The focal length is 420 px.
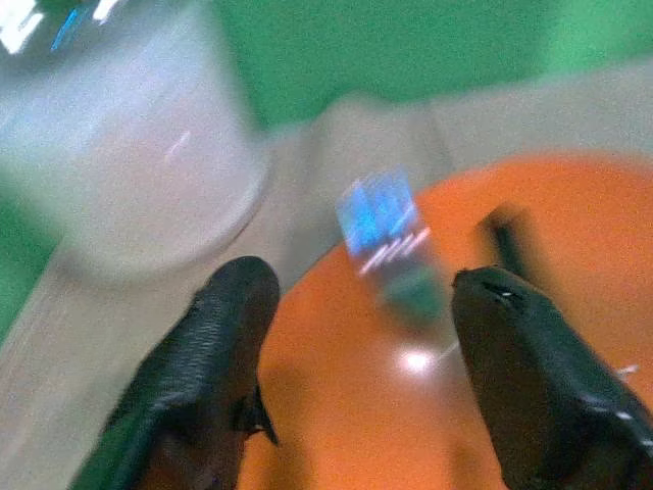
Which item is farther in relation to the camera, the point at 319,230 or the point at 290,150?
the point at 290,150

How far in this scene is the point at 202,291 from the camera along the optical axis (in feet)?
0.269

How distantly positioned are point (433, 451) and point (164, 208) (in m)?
0.138

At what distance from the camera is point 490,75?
9.74 inches

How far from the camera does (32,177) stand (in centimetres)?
14.5

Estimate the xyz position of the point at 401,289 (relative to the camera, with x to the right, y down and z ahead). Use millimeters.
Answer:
(30, 19, 175)

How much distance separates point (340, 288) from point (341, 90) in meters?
0.132

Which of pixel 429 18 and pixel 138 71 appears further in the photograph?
pixel 429 18

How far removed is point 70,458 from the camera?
0.167 metres

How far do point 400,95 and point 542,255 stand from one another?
5.28 inches

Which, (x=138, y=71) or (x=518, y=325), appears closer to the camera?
(x=518, y=325)

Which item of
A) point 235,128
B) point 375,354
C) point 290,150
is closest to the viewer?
point 375,354

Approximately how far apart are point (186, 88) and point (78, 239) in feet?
0.252

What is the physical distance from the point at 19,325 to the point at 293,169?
160 mm

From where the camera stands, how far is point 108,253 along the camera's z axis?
179 millimetres

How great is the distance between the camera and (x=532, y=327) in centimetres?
7.0

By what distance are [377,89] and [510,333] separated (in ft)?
0.683

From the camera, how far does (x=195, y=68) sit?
0.167 metres

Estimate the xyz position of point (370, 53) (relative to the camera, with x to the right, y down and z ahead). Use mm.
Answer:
(23, -107, 234)

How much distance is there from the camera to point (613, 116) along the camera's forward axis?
0.755ft

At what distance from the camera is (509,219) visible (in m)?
0.185

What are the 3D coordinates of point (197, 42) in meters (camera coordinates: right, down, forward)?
(-0.055, -0.083, 0.170)

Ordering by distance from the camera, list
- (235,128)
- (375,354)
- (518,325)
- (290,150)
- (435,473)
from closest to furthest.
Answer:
1. (518,325)
2. (435,473)
3. (375,354)
4. (235,128)
5. (290,150)
